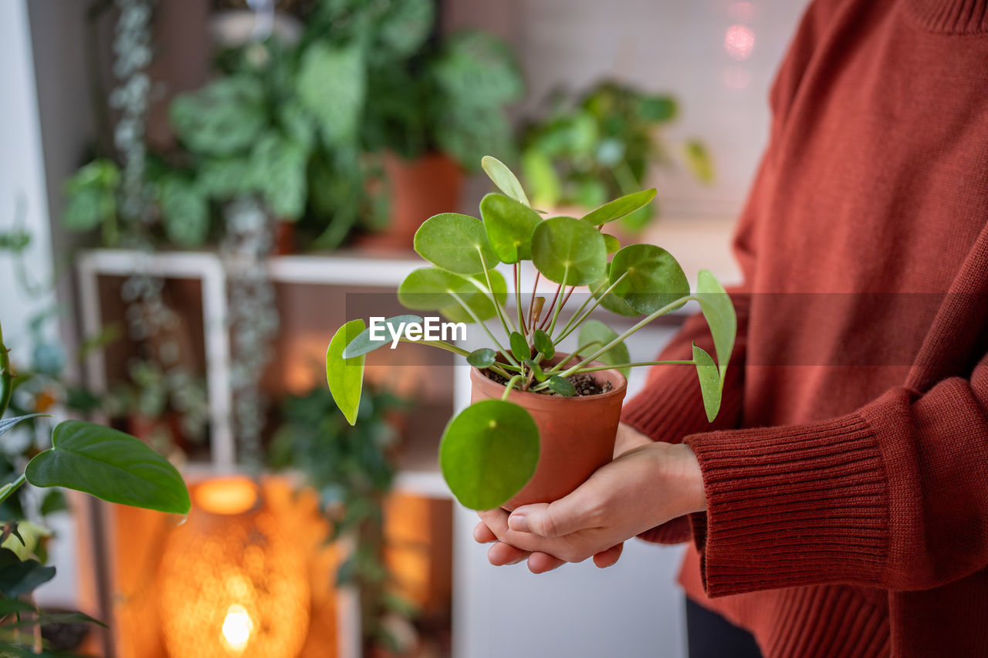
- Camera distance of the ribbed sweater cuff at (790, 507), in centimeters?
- approximately 69 centimeters
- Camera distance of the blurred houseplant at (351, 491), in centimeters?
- approximately 146 centimeters
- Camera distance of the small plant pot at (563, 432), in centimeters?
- approximately 63 centimeters
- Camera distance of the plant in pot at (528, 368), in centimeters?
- approximately 66 centimeters
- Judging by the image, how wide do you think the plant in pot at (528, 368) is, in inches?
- approximately 11 inches
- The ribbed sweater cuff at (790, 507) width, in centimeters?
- approximately 12 centimeters
